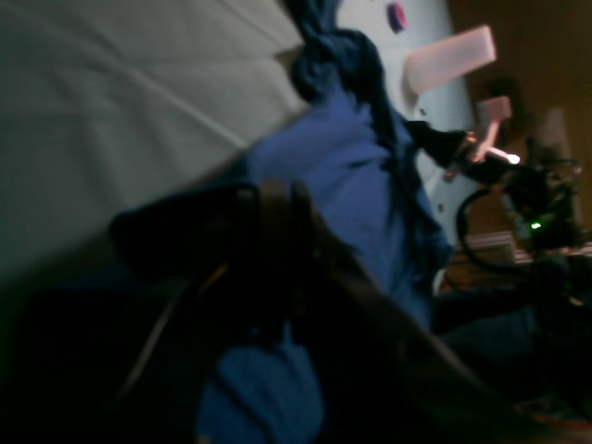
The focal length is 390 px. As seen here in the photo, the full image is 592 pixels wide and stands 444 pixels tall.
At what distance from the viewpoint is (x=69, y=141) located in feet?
0.649

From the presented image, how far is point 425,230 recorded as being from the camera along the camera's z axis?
1.955ft

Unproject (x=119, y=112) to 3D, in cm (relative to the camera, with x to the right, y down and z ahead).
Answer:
(-10.7, -6.6, 22.6)

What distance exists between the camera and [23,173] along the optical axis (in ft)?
0.579

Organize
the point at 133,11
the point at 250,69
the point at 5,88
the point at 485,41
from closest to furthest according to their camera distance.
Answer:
the point at 5,88 → the point at 133,11 → the point at 250,69 → the point at 485,41

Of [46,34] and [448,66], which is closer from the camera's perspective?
[46,34]

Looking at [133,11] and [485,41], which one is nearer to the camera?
[133,11]

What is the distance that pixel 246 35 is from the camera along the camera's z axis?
0.344 metres

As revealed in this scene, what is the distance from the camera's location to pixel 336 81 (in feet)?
1.515

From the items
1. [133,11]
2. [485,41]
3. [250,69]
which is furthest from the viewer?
[485,41]

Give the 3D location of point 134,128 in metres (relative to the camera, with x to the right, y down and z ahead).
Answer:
(-0.100, -0.058, 0.233)

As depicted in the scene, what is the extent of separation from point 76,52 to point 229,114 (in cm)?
12.0

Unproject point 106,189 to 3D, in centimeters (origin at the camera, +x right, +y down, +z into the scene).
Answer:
(-10.7, -1.8, 21.1)

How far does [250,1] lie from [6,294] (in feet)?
1.043

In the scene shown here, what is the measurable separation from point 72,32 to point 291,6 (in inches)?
10.50

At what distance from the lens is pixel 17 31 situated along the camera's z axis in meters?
0.185

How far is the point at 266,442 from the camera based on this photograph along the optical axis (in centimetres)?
26.4

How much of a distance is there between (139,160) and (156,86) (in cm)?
5.6

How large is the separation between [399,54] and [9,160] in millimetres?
686

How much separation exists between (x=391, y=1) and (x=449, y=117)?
321 millimetres

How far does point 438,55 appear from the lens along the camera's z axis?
0.729 m

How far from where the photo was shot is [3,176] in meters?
0.169

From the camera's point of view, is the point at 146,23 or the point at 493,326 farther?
the point at 493,326
